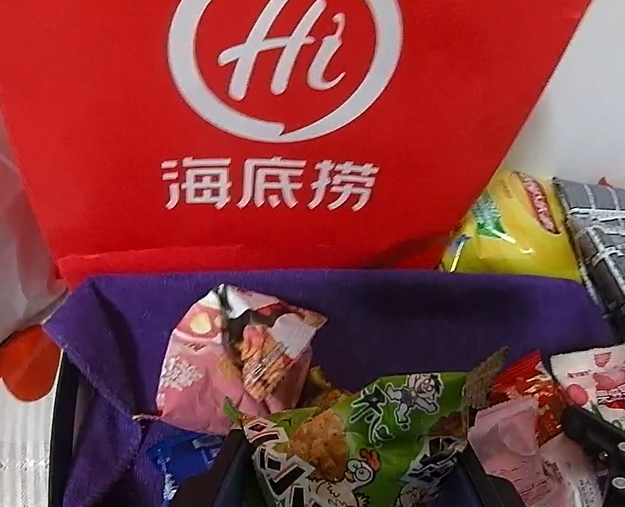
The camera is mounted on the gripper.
depth to the point at (375, 21) = 132mm
the point at (417, 303) to the point at (487, 213) dist = 90mm
the point at (487, 213) compared to the point at (349, 357), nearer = the point at (349, 357)
3D distance between the point at (349, 357) and the point at (277, 242) = 73mm
farther from camera (the point at (277, 242) vs the point at (52, 185)) = the point at (277, 242)
depth to the point at (22, 114) = 127mm
